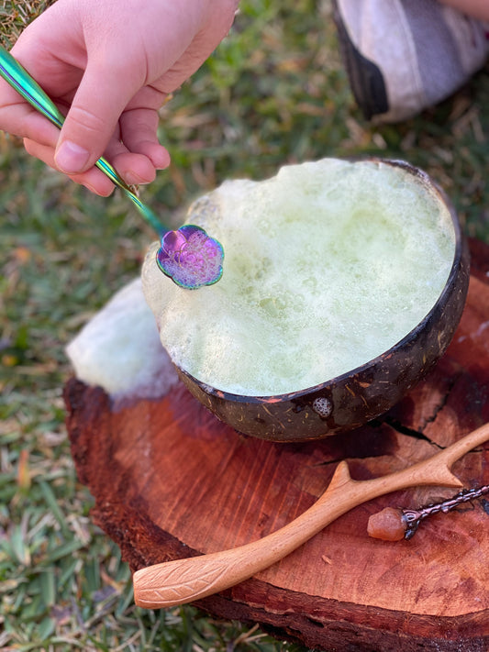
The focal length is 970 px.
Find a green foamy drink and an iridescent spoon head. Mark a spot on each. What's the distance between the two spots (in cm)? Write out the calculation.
Green foamy drink: pixel (307, 277), depth ≈ 39.1 cm
Iridescent spoon head: pixel (190, 257), depth ≈ 38.1 cm
Offset in the image plane ≈ 4.7 cm
Depth offset = 39.1 − 38.1 = 1.0 cm
Total distance = √(offset in the image plane² + depth offset²) = √(4.7² + 1.0²) = 4.8 cm
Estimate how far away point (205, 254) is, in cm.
38.4
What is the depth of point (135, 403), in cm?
43.9
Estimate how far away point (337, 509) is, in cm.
37.8
